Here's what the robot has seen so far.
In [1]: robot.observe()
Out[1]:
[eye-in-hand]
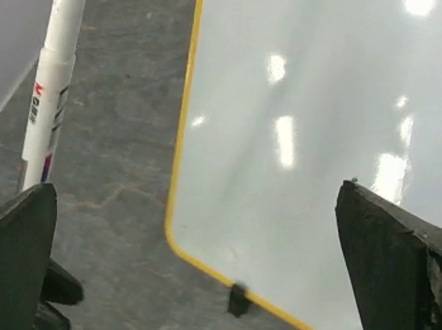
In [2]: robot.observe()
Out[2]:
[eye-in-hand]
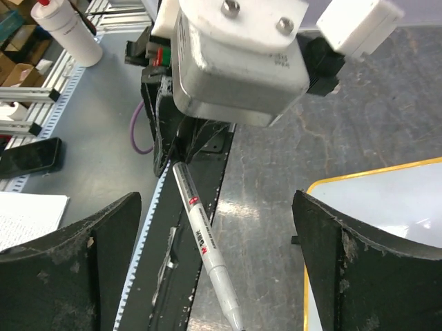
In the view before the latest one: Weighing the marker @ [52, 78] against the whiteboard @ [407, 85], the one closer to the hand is the marker.
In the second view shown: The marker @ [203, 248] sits 3 cm from the gripper's fingertips.
